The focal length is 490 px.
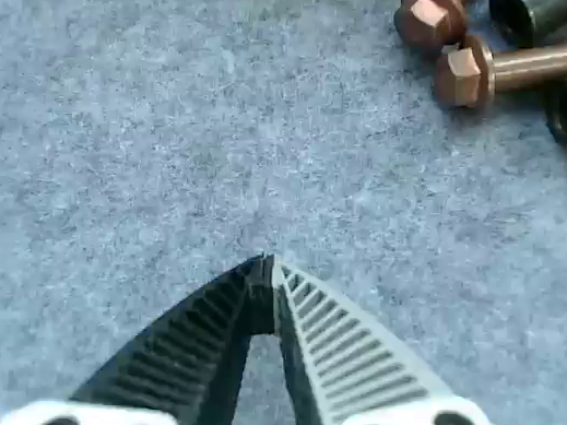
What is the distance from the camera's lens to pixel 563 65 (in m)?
0.12

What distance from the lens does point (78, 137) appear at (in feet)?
0.46

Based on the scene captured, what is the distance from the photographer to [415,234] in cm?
13.1

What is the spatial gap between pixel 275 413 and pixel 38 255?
0.259ft

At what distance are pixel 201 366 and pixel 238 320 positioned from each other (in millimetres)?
18

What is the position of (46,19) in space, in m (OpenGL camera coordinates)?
(-0.069, 0.057, -0.144)

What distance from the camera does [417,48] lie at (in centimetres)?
13.3

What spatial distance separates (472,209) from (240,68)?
2.92 inches

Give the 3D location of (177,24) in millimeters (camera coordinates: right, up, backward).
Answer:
(-30, 54, -140)

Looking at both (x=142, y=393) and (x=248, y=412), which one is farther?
(x=248, y=412)

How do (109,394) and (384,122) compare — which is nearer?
(109,394)

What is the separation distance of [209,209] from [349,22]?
6.5cm

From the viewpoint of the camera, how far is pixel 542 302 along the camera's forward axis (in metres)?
0.13

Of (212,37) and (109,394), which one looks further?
(212,37)

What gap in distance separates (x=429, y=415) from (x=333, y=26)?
0.337 ft

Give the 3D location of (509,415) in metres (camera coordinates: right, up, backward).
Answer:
(0.057, -0.051, -0.126)

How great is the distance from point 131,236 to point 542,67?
11.5cm

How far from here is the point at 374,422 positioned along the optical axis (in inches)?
2.88

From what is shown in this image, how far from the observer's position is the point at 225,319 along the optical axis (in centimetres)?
10.4

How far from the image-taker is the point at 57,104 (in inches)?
5.60

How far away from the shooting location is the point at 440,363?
0.13m
